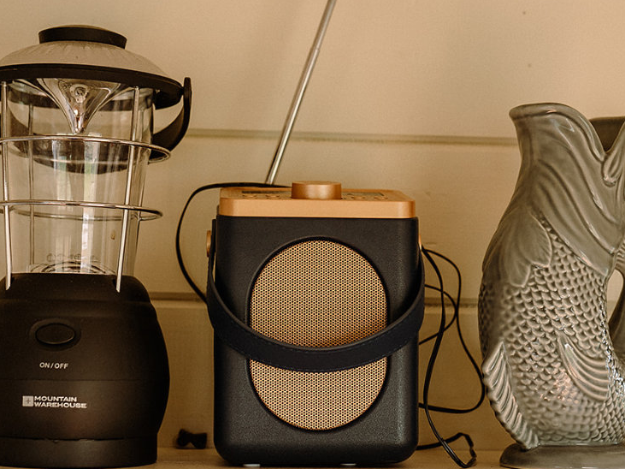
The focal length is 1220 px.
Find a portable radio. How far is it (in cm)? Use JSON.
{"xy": [315, 325], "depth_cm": 80.1}
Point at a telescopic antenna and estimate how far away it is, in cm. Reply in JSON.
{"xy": [319, 35], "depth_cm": 90.1}
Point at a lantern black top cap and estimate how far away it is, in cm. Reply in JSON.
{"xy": [82, 64], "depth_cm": 79.7}
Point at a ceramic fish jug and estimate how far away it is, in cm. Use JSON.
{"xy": [565, 298], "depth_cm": 81.8}
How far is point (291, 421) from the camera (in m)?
0.795
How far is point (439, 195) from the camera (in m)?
0.969
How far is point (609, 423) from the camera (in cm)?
82.9
